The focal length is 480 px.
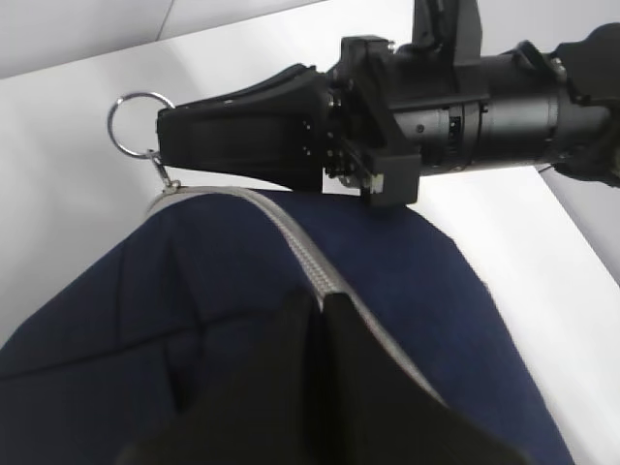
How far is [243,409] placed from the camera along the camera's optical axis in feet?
0.222

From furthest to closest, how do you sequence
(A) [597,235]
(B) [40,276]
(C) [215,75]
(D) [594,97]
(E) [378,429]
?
(A) [597,235] > (C) [215,75] > (B) [40,276] > (D) [594,97] > (E) [378,429]

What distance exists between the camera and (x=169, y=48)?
1.442ft

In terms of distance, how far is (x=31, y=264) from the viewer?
0.311m

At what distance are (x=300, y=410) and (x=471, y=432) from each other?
23 millimetres

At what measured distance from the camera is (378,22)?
2.077 feet

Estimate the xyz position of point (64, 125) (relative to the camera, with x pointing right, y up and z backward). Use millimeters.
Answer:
(-183, 68, -358)

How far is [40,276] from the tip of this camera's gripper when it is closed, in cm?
26.1

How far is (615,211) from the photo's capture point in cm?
59.9

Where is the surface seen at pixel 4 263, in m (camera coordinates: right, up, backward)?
(-0.193, -0.030, -0.304)

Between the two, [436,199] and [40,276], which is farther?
[436,199]

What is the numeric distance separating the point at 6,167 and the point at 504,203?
498 millimetres

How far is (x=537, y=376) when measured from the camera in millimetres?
481

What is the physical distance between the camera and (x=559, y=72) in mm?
207

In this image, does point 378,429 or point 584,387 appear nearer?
point 378,429

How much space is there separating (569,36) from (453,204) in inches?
11.04

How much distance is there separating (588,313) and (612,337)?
0.155 feet

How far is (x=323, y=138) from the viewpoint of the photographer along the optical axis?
0.191 metres

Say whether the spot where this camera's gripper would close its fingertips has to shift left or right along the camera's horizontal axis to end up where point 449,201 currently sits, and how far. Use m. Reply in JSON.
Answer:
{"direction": "right", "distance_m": 0.146}

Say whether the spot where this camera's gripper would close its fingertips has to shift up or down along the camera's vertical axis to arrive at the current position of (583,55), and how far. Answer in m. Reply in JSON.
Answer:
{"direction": "up", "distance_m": 0.102}

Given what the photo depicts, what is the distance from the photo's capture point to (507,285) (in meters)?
0.510

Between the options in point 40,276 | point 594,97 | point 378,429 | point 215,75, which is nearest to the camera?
point 378,429

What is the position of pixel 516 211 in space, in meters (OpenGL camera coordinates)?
(0.248, 0.005, -0.575)

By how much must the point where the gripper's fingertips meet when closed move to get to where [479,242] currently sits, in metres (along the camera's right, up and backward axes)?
(0.178, 0.003, -0.391)

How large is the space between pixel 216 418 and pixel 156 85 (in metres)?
0.395

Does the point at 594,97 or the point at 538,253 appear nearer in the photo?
the point at 594,97

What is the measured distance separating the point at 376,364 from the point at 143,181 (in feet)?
1.072
